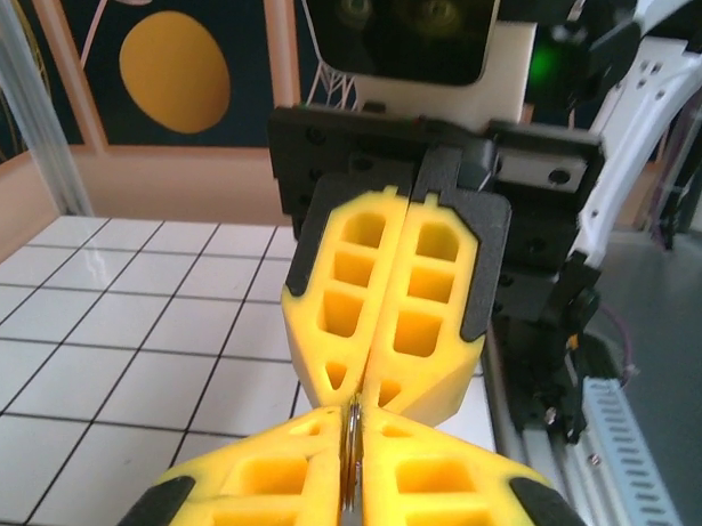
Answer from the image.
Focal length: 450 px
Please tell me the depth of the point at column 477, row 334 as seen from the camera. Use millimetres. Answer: Approximately 104 millimetres.
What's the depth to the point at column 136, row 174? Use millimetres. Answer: Approximately 806 millimetres.
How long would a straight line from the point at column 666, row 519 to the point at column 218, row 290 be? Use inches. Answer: Approximately 21.1 inches.
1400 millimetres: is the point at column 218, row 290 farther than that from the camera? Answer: No.
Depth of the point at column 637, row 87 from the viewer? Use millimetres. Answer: Approximately 384 millimetres.
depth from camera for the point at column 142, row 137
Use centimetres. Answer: Approximately 76.7 centimetres.
